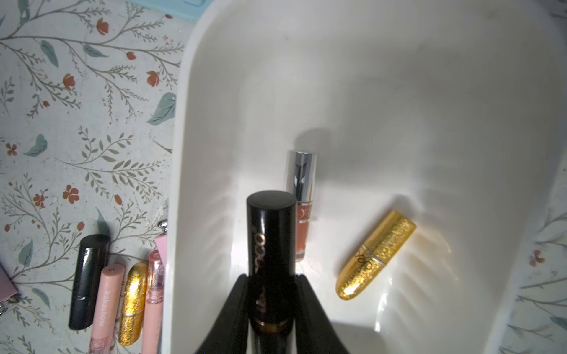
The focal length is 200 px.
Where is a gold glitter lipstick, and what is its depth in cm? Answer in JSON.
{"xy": [388, 236], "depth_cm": 14.1}
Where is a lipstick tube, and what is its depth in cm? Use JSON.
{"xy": [113, 272], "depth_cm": 18.0}
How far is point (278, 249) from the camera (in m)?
0.076
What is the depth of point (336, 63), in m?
0.137
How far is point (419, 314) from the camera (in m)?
0.140
